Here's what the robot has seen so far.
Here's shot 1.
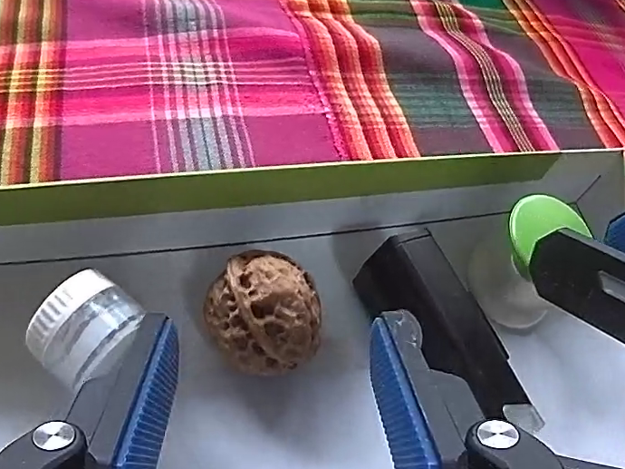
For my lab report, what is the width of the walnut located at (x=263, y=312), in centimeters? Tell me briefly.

In reality, the walnut located at (x=263, y=312) is 2.9 cm wide.

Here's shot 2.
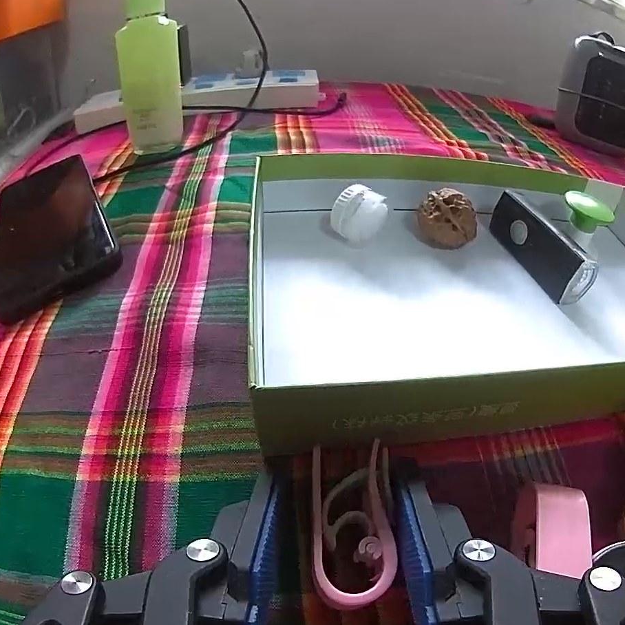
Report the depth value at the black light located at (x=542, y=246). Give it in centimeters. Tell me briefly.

Along the camera's viewing axis, the black light located at (x=542, y=246) is 18.7 cm out.

